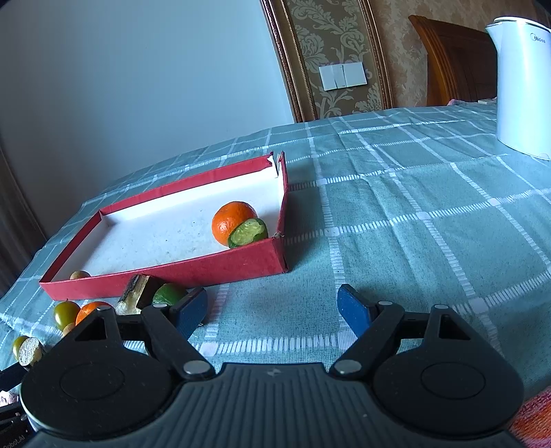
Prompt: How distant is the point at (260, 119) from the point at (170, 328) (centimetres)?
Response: 89.1 cm

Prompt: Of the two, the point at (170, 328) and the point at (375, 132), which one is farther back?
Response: The point at (375, 132)

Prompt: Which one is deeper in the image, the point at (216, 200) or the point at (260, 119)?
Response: The point at (260, 119)

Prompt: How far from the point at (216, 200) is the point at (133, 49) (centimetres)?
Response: 78.8 cm

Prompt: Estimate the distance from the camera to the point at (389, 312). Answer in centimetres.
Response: 8.4 cm

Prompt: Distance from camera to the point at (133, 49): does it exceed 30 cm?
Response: Yes

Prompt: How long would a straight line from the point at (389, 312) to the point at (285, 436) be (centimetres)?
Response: 6.4 cm

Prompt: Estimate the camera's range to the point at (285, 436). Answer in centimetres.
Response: 3.6 cm

